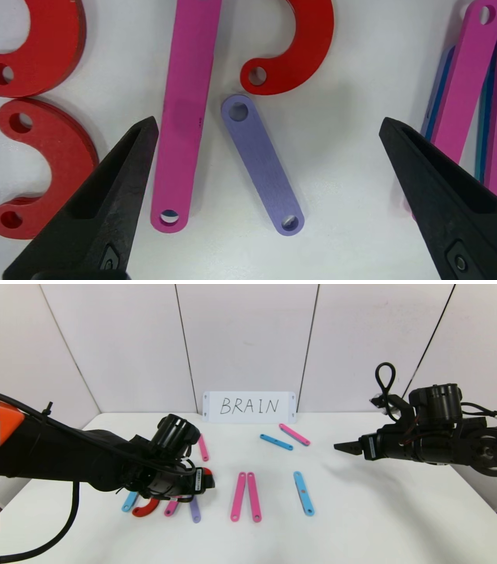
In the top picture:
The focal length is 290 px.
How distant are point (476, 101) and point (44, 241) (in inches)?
7.91

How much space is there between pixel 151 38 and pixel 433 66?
154 mm

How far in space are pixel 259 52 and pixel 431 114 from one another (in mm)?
105

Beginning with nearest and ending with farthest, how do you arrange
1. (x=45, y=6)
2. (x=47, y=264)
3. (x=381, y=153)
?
1. (x=47, y=264)
2. (x=45, y=6)
3. (x=381, y=153)

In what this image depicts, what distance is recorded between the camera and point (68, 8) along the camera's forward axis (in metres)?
0.124

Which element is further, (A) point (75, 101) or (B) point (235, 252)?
(B) point (235, 252)

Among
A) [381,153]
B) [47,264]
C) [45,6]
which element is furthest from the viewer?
[381,153]

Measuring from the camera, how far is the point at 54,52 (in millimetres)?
128

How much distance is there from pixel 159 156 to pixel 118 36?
6.0 centimetres

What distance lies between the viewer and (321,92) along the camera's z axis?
0.156m

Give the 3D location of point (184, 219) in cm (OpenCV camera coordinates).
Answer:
(-3.3, 4.2, 15.1)

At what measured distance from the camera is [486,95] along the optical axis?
0.166 metres

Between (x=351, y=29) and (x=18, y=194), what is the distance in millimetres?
193

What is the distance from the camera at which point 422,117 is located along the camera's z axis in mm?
167

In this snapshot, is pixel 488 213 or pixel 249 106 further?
pixel 249 106

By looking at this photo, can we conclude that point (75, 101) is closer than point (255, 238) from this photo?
Yes

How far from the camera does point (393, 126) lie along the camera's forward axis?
4.26 inches

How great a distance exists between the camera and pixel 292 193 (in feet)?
0.526

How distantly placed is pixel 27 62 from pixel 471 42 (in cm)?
21.8

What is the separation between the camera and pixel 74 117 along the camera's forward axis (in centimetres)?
14.2

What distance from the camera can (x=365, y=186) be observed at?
0.172 meters

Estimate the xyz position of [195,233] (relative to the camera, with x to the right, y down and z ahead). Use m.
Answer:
(-0.030, 0.053, 0.165)

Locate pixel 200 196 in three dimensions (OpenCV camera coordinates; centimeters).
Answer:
(-2.7, 3.2, 16.0)
